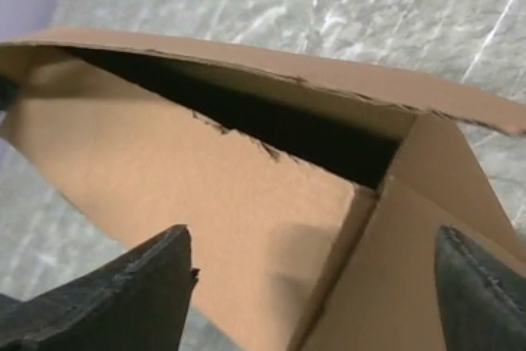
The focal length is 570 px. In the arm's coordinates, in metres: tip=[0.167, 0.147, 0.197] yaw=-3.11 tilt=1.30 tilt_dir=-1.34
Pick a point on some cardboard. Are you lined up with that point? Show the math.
Cardboard: pixel (312, 173)
Spot straight below the gripper: (342, 250)
Error right in the picture: about -0.009 m
Error up in the picture: about 0.024 m
Picture right, in the arm's axes = (cos(yaw), sin(yaw)) = (cos(-3.11), sin(-3.11)) = (-1.000, -0.032)
Picture up, in the arm's axes = (-sin(yaw), cos(yaw)) = (0.032, -1.000)
Move = error right * picture right + error up * picture up = -0.009 * (-1.000, -0.032) + 0.024 * (0.032, -1.000) = (0.010, -0.024) m
New position = tip + move = (0.167, 0.147) + (0.010, -0.024) = (0.177, 0.123) m
Distance to move = sqrt(0.010^2 + (-0.024)^2) = 0.026 m
Lined up (within 0.02 m)? 0.026 >= 0.02, so no
